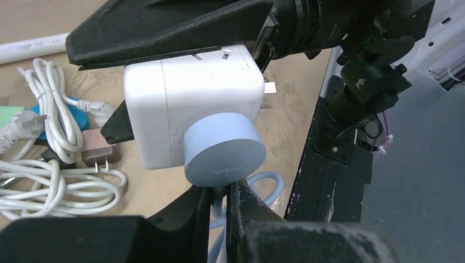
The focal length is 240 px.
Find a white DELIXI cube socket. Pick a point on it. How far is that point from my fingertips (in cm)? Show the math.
Where the fingertips would meet: at (223, 172), depth: about 14.8 cm
White DELIXI cube socket: at (181, 89), depth: about 9.6 cm
Forward = object depth - fingertip depth = 9.6 - 14.8 = -5.2 cm
Right of the fingertips: about -1.4 cm
Down from the fingertips: about -4.2 cm
Total distance = sqrt(forward^2 + right^2 + down^2) = sqrt((-5.2)^2 + (-1.4)^2 + (-4.2)^2) = 6.8 cm
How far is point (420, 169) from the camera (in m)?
0.438
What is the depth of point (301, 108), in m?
0.452
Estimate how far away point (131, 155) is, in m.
0.336
